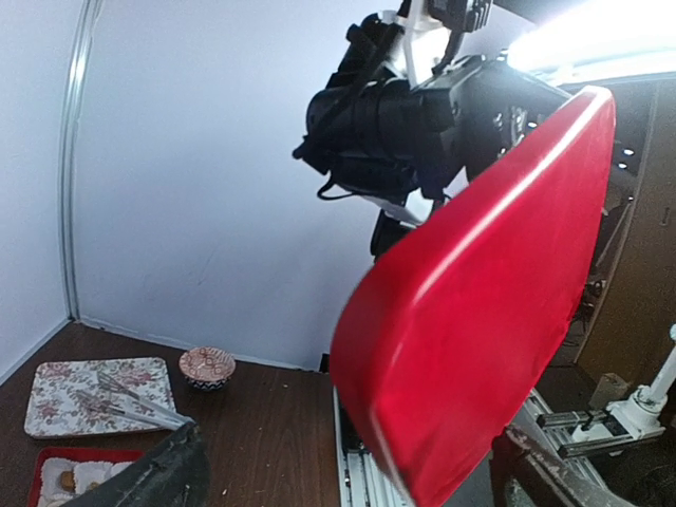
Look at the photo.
Query: How far does the camera sit from point (144, 230), in millimetres?
Result: 742
Query: Could you estimate how far point (294, 36) is from the camera, in millimetres?
Result: 635
Query: I'm trying to tell which is farther from the camera, point (609, 369) or point (300, 239).
Result: point (609, 369)
Query: Estimate the distance from the camera to point (64, 398). (in millimetres)
Result: 501
